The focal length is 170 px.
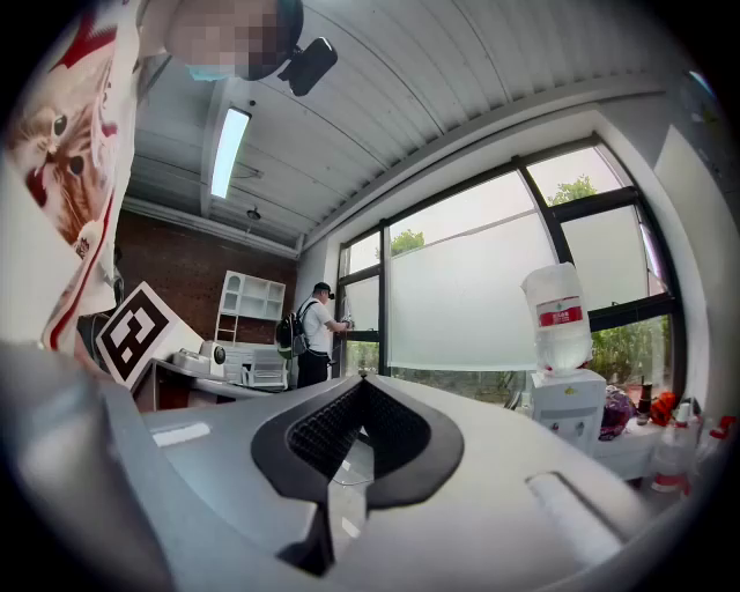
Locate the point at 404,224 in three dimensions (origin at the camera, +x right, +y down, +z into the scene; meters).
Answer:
(0.429, -0.805, 2.028)

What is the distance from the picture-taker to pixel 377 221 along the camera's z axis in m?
2.245

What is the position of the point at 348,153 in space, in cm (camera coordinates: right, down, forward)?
(-21.1, -144.1, 154.4)

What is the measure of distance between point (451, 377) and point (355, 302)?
1.523 metres

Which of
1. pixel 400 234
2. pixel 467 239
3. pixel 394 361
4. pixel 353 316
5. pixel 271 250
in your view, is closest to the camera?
pixel 467 239

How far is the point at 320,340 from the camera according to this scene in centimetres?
167.0

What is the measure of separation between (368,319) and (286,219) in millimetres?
2078

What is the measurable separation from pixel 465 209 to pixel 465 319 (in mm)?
1042

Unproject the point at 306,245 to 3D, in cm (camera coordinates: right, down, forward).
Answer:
(-113.9, -83.4, 306.4)

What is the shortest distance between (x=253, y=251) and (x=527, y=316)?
3.642 m

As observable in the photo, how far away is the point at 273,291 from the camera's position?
2702 millimetres

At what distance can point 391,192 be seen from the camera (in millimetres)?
1793

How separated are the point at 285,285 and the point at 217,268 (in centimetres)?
112.6

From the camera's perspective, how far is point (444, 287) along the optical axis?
1518 mm

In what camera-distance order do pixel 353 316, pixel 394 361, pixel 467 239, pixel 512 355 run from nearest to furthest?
pixel 512 355 < pixel 467 239 < pixel 394 361 < pixel 353 316

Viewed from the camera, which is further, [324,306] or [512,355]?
[324,306]

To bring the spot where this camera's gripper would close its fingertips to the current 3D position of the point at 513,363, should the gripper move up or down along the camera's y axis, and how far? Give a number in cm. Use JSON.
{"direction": "down", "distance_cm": 46.8}

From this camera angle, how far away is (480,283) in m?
1.285

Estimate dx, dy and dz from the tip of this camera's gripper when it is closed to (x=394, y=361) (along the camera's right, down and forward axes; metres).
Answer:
(0.278, 0.683, 1.633)

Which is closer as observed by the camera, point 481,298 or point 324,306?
point 481,298

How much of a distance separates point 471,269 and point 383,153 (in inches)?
57.64

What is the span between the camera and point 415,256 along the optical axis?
181.8 cm

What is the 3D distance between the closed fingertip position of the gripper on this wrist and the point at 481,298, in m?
1.469

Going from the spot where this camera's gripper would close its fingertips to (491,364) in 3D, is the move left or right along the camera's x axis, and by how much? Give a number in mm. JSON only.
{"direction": "right", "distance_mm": 931}

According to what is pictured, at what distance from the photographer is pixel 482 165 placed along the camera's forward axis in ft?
4.102

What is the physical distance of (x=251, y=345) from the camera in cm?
231.4
